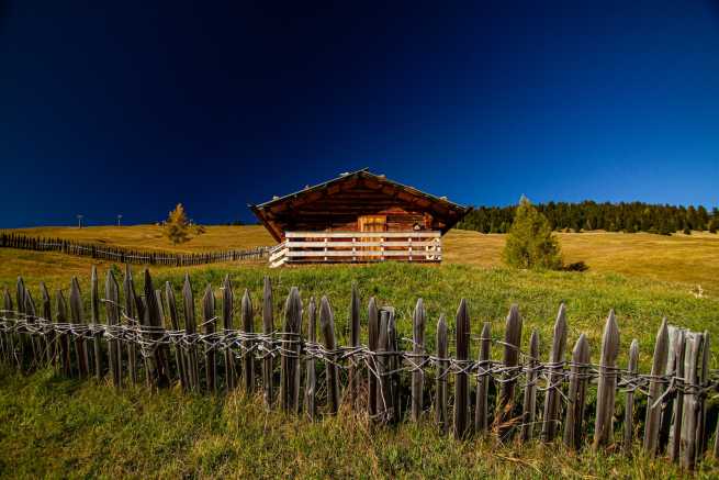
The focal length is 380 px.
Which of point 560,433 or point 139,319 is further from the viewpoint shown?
point 139,319

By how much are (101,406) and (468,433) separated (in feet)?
14.2

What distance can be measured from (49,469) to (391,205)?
20941 mm

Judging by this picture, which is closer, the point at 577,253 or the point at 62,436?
the point at 62,436

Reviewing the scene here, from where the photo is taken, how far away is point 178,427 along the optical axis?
13.5 ft

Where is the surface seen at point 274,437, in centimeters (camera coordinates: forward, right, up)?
(392, -87, -203)

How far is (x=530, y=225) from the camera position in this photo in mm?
34531

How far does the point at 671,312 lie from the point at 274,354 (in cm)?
1031

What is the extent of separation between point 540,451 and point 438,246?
19193mm

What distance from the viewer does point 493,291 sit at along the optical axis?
11055 mm

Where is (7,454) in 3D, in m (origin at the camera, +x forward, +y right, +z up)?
(3.85, -3.55, -2.16)

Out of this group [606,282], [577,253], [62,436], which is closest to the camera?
[62,436]

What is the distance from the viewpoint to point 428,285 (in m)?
11.8

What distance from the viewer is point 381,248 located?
875 inches

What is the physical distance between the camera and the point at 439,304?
30.7 feet

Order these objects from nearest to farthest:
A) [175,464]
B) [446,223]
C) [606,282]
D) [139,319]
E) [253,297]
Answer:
1. [175,464]
2. [139,319]
3. [253,297]
4. [606,282]
5. [446,223]

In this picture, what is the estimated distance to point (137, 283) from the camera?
1289 centimetres

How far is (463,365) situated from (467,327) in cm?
39

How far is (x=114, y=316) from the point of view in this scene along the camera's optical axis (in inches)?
211

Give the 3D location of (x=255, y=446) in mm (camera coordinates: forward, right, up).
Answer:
(3727, -1017, -2013)

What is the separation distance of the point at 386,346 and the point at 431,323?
3.86 m

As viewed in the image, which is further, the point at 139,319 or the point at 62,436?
the point at 139,319

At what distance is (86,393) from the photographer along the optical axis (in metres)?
5.09
